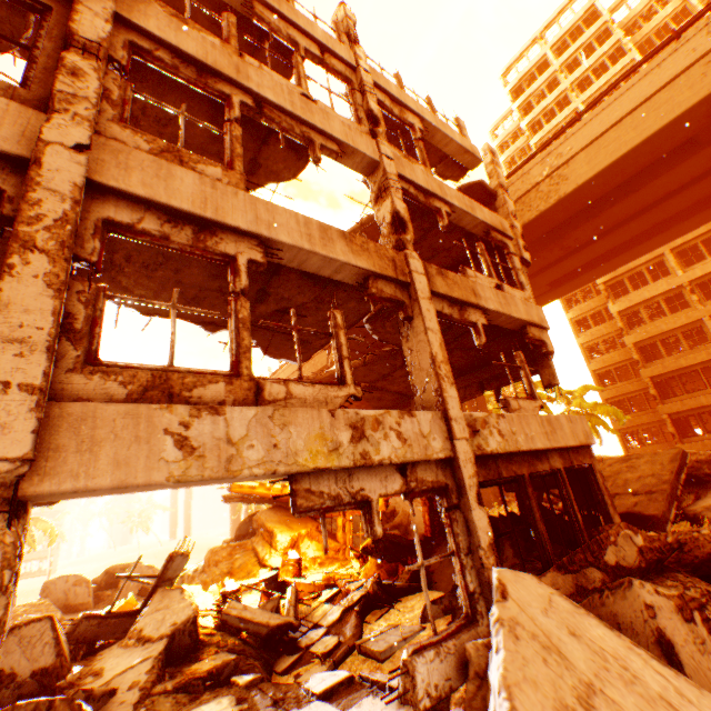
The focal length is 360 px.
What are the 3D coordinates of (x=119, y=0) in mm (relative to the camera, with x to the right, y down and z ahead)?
(-3201, -4813, 4820)

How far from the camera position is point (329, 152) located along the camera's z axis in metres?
6.73

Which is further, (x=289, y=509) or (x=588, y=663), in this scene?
(x=289, y=509)

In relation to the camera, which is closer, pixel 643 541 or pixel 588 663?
pixel 588 663

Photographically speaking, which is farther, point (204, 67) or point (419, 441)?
point (204, 67)

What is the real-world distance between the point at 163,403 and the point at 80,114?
3.21 m

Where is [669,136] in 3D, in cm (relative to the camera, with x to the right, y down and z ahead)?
(1394, -974, 1579)

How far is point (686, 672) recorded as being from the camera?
3344 millimetres

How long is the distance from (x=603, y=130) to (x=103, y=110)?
2088 centimetres

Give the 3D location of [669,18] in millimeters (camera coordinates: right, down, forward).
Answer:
(30292, -32543, 34312)

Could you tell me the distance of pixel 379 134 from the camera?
7.84 metres

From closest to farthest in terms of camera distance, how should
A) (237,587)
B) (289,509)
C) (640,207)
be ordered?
(237,587) → (289,509) → (640,207)

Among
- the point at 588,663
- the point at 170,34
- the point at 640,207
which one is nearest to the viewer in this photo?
the point at 588,663

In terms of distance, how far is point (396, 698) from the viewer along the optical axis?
11.5 ft

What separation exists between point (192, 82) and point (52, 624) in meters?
8.79

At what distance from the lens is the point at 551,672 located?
2.74 m

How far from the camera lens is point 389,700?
11.3 ft

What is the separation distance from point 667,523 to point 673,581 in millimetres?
4466

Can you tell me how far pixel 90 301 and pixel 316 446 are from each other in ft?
8.46

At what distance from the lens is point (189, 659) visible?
19.7ft

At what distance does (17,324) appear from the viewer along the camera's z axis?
8.94 ft

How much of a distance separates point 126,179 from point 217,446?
9.94 ft

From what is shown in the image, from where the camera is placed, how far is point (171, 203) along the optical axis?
4047mm
